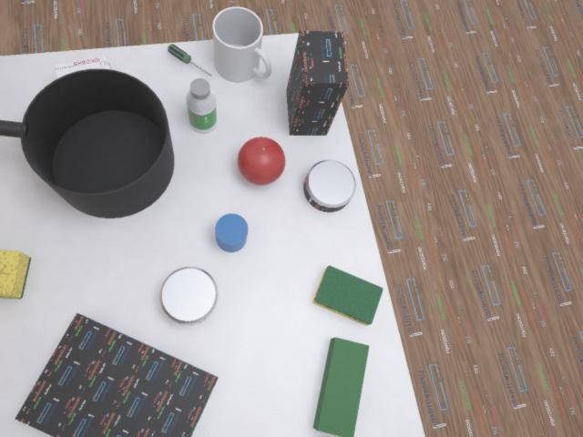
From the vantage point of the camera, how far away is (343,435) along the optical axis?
26.28 inches

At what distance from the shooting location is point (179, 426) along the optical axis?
0.656m

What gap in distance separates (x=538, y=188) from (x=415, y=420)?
1.355 meters

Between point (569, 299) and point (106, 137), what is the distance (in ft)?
5.265

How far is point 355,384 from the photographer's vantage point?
2.264ft

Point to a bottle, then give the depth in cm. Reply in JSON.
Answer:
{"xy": [201, 106], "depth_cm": 73.9}

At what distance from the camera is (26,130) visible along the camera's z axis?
2.189 feet

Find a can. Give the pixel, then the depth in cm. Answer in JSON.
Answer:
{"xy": [329, 186], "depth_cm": 78.0}

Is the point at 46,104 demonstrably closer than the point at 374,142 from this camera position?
Yes

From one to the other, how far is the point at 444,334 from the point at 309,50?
117.1 cm

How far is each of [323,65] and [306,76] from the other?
0.109 ft

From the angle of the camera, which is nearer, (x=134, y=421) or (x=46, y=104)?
(x=134, y=421)

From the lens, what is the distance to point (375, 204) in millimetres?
1670

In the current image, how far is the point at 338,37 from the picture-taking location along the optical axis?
2.336 feet

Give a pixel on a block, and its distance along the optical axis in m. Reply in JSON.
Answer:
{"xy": [341, 388], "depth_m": 0.686}

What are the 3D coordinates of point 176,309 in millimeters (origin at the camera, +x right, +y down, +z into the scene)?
(-168, 132, 690)

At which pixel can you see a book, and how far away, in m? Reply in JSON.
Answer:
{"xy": [115, 388], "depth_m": 0.660}

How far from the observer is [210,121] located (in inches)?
30.94

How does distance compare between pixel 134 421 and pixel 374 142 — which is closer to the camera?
pixel 134 421

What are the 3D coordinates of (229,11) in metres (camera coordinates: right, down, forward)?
(-0.104, -0.344, 0.788)

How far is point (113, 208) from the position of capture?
0.708 m
